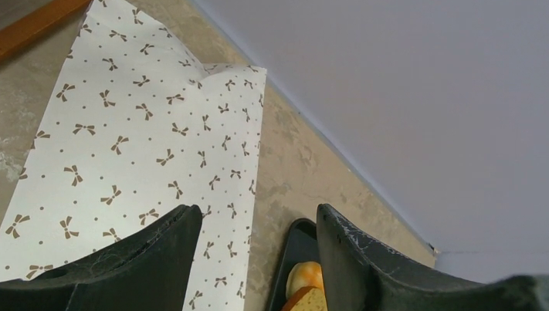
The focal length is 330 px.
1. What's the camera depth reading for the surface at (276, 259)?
The distance from the camera to the surface at (276, 259) comes out to 20.5 in.
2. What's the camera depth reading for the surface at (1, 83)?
The distance from the camera to the surface at (1, 83) comes out to 13.1 in.
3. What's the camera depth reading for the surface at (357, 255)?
The distance from the camera to the surface at (357, 255) comes out to 3.4 in.
